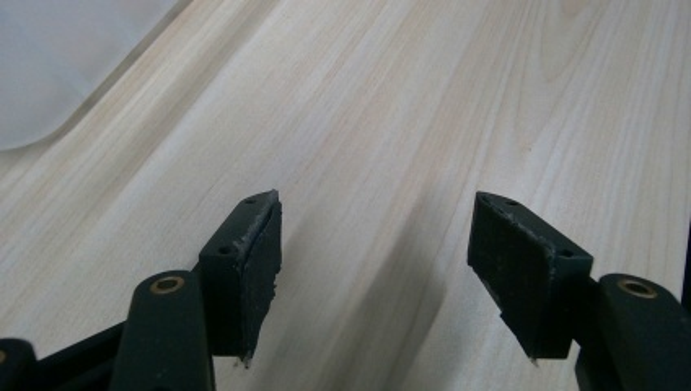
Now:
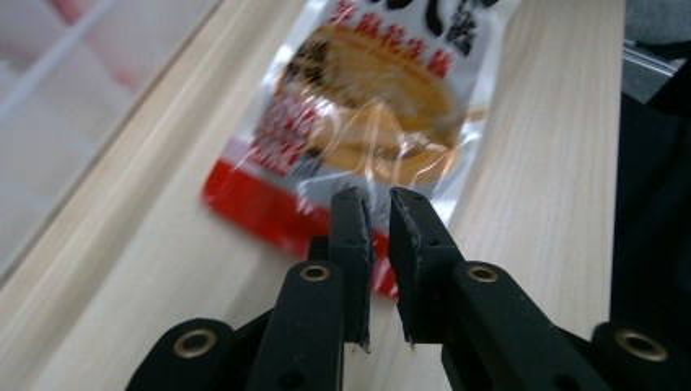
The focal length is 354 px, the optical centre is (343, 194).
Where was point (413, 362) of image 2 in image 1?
hidden
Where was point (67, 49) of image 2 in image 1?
out of view
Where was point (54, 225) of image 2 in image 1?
[131, 69]
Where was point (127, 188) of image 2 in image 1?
[203, 44]
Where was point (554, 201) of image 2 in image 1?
[637, 107]
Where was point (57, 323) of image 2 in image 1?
[134, 155]
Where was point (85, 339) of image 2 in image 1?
[160, 173]
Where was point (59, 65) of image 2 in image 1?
out of view
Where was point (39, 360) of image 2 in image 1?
[118, 185]
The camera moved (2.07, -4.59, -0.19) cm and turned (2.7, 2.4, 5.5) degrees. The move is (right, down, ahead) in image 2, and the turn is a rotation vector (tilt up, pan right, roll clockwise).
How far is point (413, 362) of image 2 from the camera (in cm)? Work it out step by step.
Same point in image 1: hidden, so can't triangulate
Estimated depth ~ 12.9 cm
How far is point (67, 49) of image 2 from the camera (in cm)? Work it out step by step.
Same point in image 1: out of view, so can't triangulate
Estimated depth ~ 10.7 cm
